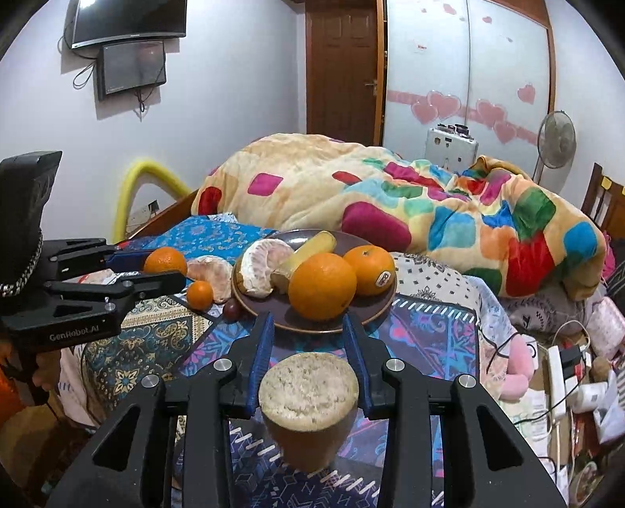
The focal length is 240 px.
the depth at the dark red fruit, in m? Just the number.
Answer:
0.242
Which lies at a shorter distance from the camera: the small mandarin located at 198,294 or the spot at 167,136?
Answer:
small mandarin located at 198,294
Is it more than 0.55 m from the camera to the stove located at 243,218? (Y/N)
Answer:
not found
